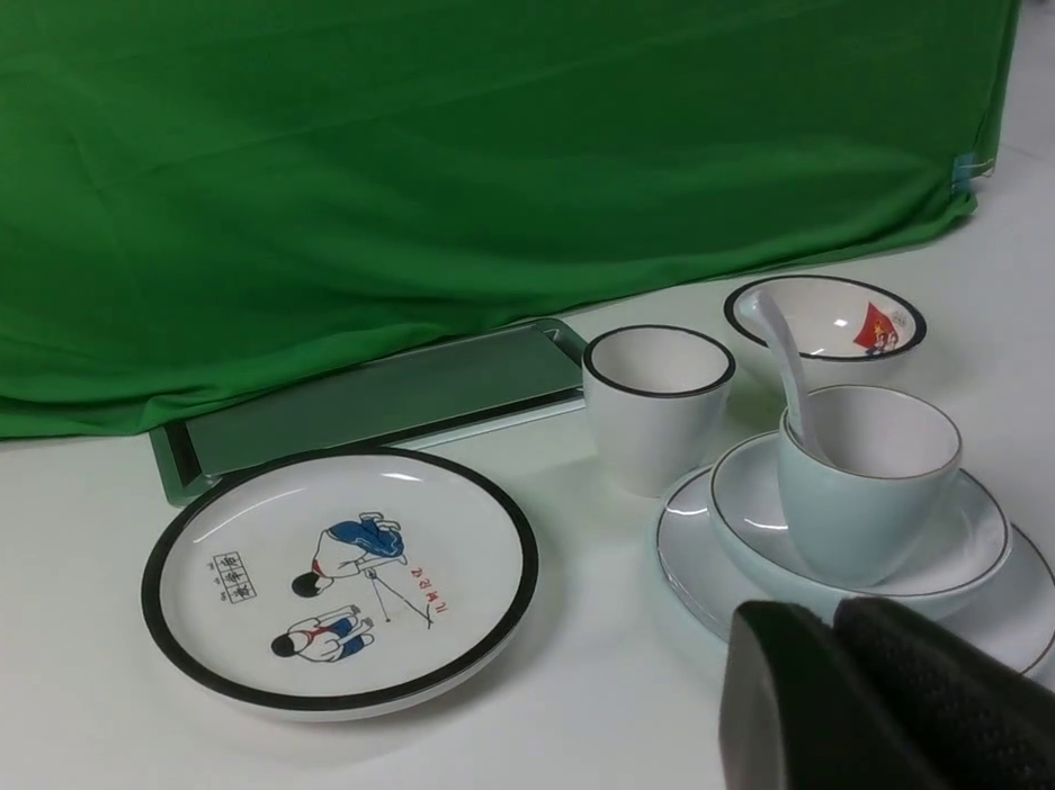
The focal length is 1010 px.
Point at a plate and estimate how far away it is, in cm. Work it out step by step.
Location: (341, 575)
Opposite edges: (142, 593), (536, 576)
Size in the image = √((536 − 142)² + (593 − 576)²) = 394 px
True size ≈ 18.6 cm
Distance = focal length × true size / size in the image = 1010 × 18.6 / 394 = 47.7 cm
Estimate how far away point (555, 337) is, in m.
0.716
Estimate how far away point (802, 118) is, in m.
0.760
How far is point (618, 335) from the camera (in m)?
0.557
